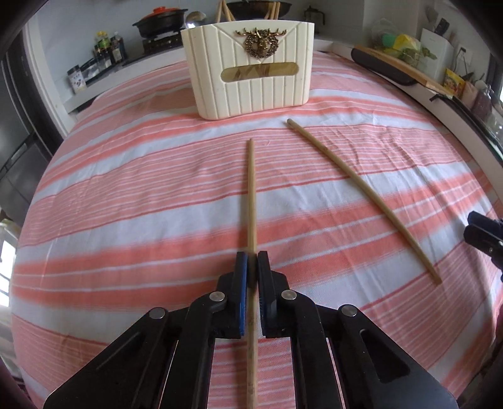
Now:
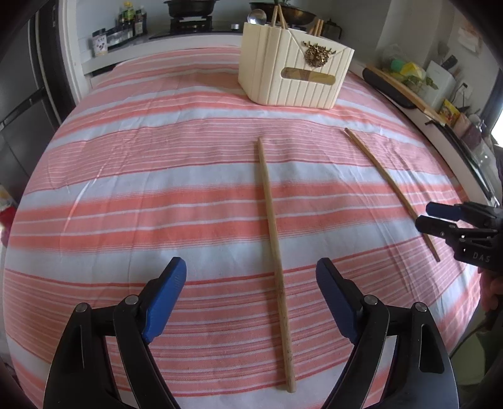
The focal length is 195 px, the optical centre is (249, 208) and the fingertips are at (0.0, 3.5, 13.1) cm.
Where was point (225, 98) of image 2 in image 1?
[172, 123]
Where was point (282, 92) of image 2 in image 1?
[232, 99]
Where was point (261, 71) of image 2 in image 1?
[198, 81]
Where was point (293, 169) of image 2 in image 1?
[229, 208]
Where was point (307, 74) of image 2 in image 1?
[266, 69]
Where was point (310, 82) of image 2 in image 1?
[265, 78]
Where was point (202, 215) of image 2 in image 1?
[125, 280]
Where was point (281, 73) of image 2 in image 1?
[222, 77]
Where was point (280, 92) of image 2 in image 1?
[229, 100]
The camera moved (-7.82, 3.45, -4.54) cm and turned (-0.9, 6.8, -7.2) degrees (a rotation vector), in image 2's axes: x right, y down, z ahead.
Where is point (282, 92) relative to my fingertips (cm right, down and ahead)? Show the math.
Match in image 1: (232, 99)
Lens distortion: too large to triangulate
Depth ≈ 24.9 cm
Right of the camera ≈ 4.9 cm
Down from the camera ≈ -17.2 cm
From the fingertips = (right, down, depth) - fingertips = (4.9, -17.2, 24.9) - (0.0, 3.5, 13.1) = (4.9, -20.7, 11.8) cm
Is that point where the fingertips would close? no
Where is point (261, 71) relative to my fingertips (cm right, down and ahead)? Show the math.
Match in image 1: (198, 81)
Lens distortion: too large to triangulate
Depth ≈ 22.2 cm
Right of the camera ≈ 1.6 cm
Down from the camera ≈ -19.1 cm
From the fingertips = (right, down, depth) - fingertips = (1.6, -19.1, 22.2) - (0.0, 3.5, 13.1) = (1.6, -22.6, 9.1) cm
Is that point where the fingertips would close? no
